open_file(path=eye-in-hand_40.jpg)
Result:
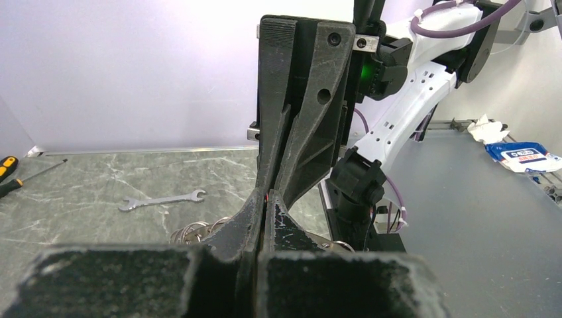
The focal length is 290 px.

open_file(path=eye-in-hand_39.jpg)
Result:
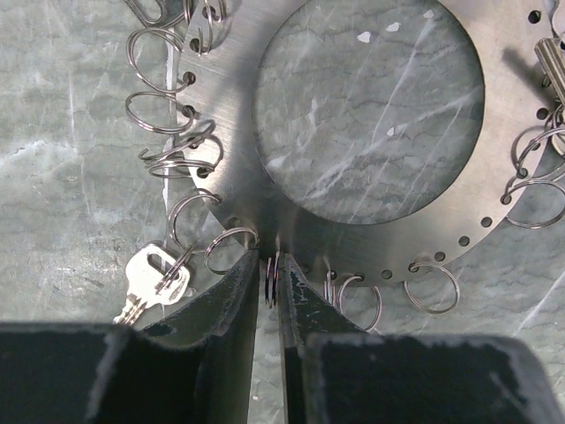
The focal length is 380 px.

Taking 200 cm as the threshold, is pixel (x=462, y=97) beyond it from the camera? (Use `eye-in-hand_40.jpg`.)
no

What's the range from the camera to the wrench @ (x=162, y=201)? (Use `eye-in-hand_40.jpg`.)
59.4 cm

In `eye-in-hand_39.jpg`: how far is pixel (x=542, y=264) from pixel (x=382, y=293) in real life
6.9 cm

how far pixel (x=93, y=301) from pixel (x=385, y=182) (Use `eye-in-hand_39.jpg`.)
13.0 cm

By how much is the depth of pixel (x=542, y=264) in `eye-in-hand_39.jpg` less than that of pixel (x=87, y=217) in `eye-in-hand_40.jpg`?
39.9 cm

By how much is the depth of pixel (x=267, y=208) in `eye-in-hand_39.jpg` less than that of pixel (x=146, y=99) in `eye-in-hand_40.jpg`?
53.3 cm

